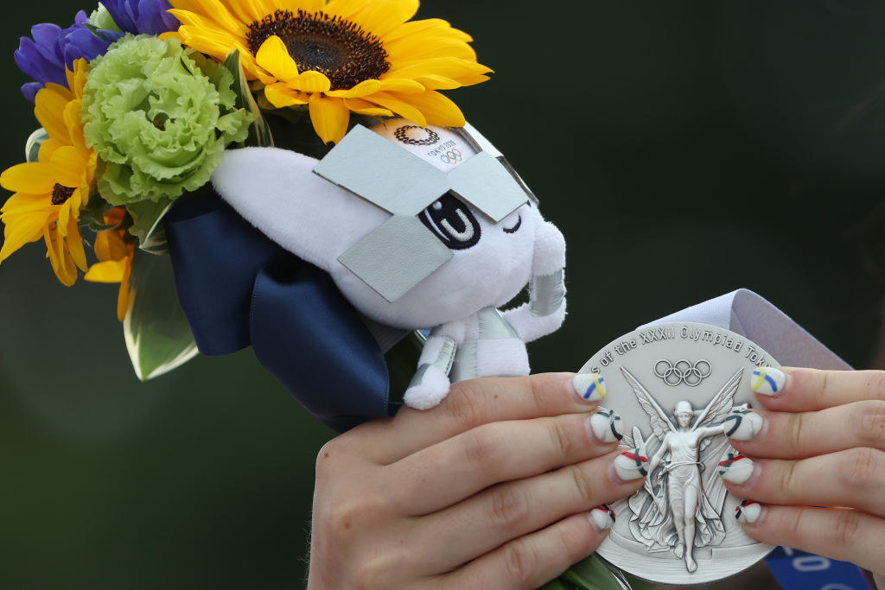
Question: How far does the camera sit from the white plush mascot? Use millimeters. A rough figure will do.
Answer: 421

